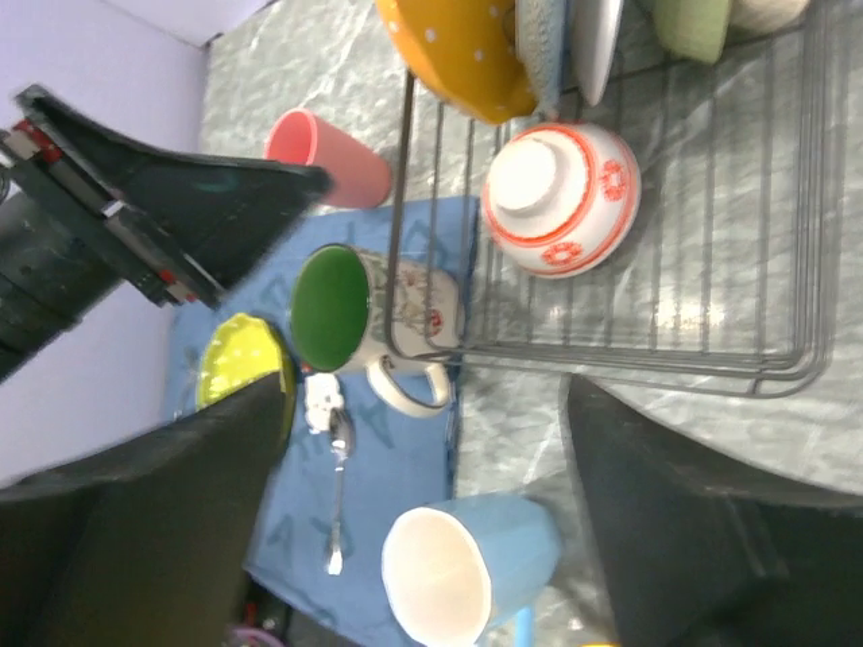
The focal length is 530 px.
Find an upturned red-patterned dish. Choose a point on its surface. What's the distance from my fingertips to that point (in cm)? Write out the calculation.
Where the fingertips would meet: at (422, 386), depth ≈ 14.9 cm
Upturned red-patterned dish: at (560, 201), depth ≈ 33.1 cm
Ahead = object depth − fingertip depth = 33.1 − 14.9 = 18.2 cm
Right of the fingertips ≈ 7.9 cm
Down from the fingertips ≈ -9.3 cm
Total distance = √(ahead² + right² + down²) = √(18.2² + 7.9² + (-9.3)²) = 21.9 cm
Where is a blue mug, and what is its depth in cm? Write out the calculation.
Pixel: (465, 568)
Opposite edges: (384, 590), (562, 551)
Apparent size = √((562 − 384)² + (590 − 551)²) = 182 px
True size ≈ 12.8 cm
Depth = focal length × true size ÷ apparent size = 530 × 12.8 ÷ 182 = 37.3 cm
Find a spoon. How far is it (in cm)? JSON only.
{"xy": [335, 500], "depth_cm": 54.2}
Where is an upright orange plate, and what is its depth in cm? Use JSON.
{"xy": [459, 46], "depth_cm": 33.3}
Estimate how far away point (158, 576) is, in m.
0.085
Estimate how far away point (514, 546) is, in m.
0.327
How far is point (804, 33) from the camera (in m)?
0.317
